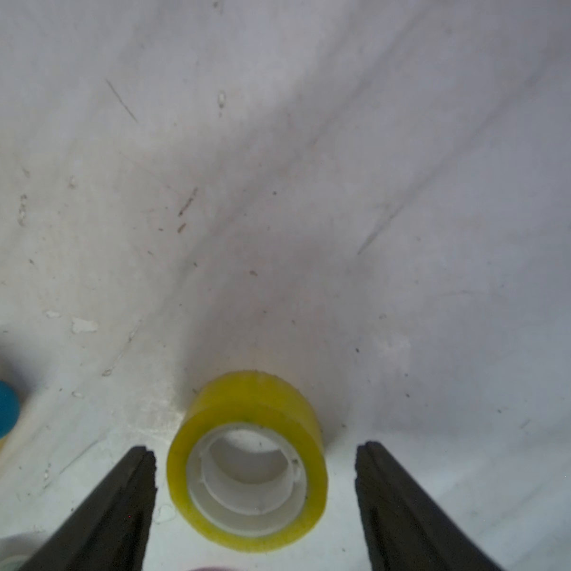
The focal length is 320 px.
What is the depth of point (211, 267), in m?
0.102
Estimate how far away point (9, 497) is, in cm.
12.6
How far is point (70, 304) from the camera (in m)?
0.109
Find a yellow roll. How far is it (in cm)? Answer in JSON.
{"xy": [246, 472], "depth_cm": 11.1}
